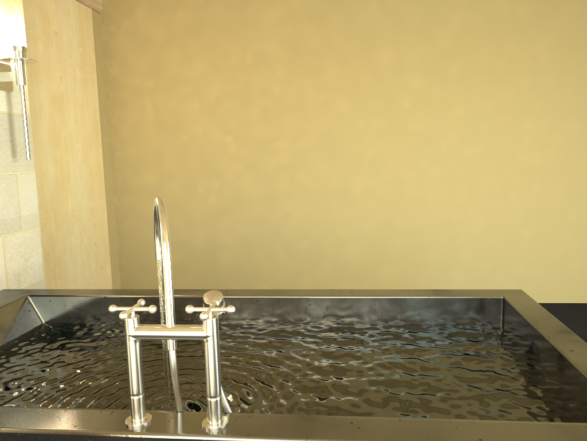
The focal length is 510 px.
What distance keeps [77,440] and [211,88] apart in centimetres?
360

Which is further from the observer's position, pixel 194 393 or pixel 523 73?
pixel 523 73

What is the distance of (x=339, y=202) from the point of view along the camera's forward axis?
14.0 ft

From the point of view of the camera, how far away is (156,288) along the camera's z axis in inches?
179

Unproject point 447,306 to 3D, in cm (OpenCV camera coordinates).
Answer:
(57, 35, 189)

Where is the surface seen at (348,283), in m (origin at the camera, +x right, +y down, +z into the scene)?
(0.47, 0.60, 4.35)

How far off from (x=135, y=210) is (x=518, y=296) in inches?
136

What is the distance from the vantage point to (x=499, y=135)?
407 centimetres

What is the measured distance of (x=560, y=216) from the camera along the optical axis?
409 centimetres

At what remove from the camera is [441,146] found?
163 inches

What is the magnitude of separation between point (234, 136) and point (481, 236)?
2216 mm

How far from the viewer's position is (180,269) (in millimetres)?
4511

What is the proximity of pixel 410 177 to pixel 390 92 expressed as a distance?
0.70 metres

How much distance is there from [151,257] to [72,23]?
6.53 ft

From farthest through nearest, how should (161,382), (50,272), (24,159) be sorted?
(50,272)
(24,159)
(161,382)

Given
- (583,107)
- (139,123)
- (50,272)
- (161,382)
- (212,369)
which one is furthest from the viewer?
(139,123)

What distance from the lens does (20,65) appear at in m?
2.54

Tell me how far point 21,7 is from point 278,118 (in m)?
2.13

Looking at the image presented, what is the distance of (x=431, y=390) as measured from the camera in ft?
4.60

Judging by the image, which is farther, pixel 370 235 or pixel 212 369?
pixel 370 235

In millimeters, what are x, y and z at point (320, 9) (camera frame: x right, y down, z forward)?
(220, -1641, 4109)

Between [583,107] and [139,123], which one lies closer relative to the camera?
[583,107]

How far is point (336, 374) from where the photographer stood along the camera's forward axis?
1.52 m
